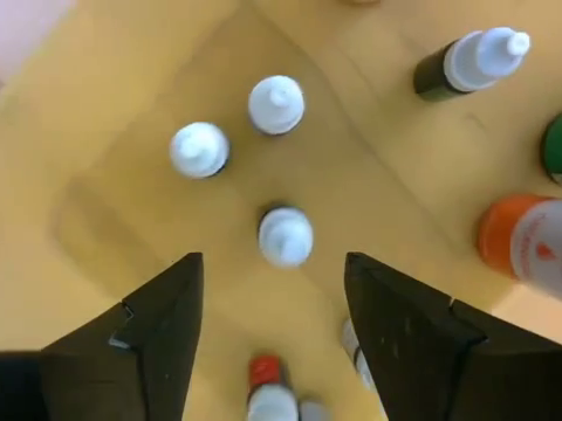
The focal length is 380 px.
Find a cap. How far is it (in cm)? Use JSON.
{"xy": [286, 229], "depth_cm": 11.8}
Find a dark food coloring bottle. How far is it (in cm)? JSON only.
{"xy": [460, 70], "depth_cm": 12.0}
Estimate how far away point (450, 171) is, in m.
0.158
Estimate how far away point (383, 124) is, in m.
0.156
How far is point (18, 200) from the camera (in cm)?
16.0
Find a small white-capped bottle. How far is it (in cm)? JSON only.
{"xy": [199, 145], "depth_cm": 11.3}
